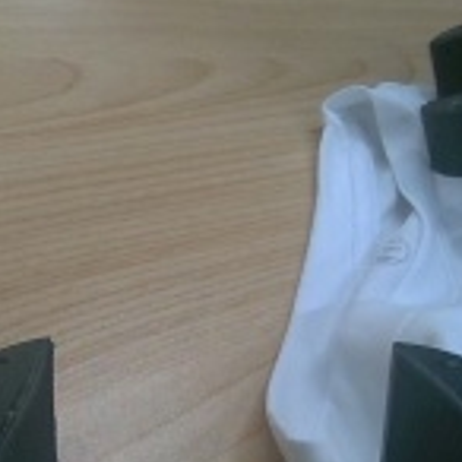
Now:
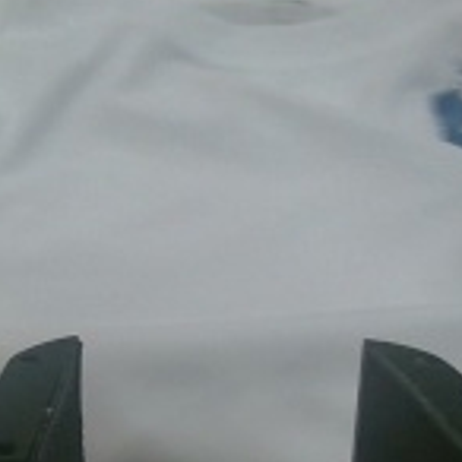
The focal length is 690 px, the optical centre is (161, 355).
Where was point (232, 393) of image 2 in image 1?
[269, 389]
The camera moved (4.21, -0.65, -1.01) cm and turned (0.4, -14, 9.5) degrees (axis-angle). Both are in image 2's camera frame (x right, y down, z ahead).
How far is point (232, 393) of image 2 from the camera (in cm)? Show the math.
In image 1: (269, 389)
Lens distortion: small
With the camera's turn undone = (269, 389) rotated by (-0.4, 14, -9.5) degrees = (457, 362)
Parallax in x = 457 - 232 = 225 px
Pixels from centre = 457 - 161 = 296 px
Depth = (focal length * move right - pixels from centre * move ahead) / parallax = (690 * 4.21 - 296 * (-1.01)) / 225 = (2904.9 - (-298.96)) / 225 = 3203.86 / 225 = 14.2 cm
